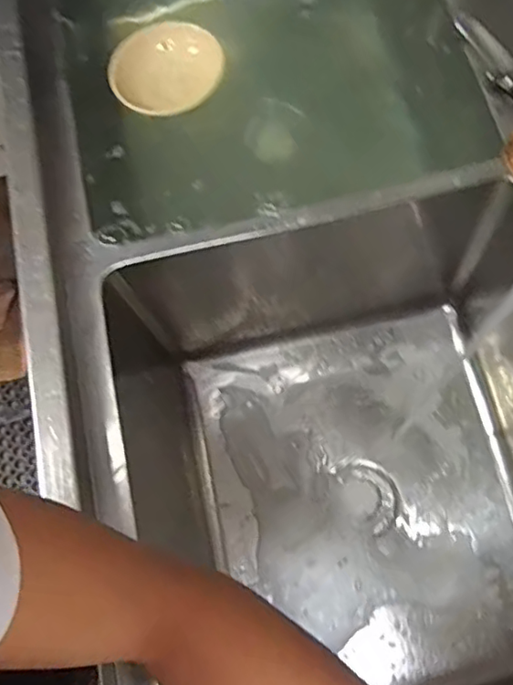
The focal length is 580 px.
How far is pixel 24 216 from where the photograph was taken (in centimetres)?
69.7

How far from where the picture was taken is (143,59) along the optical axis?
82.2 centimetres

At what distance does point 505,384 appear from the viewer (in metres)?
0.991

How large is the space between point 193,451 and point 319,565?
0.901 feet

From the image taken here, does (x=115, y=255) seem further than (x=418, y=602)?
No

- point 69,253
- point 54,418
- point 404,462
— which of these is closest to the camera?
point 54,418

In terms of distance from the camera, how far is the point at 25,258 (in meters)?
0.672

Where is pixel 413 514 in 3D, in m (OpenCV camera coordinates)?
(0.260, 0.285, 0.912)

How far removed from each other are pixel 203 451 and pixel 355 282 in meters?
0.381

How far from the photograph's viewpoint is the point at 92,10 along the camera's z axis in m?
0.886

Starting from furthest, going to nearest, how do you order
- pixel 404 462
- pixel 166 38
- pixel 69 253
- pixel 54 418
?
pixel 404 462 > pixel 166 38 > pixel 69 253 > pixel 54 418

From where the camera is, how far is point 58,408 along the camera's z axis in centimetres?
61.1

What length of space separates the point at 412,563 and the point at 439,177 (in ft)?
1.925

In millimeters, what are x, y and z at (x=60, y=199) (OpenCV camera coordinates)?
(-224, -163, 708)

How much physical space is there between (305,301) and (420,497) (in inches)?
15.08

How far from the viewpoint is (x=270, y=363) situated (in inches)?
39.99

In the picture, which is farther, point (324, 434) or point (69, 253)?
point (324, 434)

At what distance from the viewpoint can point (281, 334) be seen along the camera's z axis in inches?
40.03

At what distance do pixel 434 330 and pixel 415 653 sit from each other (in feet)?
1.734

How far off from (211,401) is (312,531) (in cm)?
28.4

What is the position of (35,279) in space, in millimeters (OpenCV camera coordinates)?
(-239, -66, 665)

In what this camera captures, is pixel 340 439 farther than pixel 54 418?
Yes

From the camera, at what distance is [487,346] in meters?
1.000
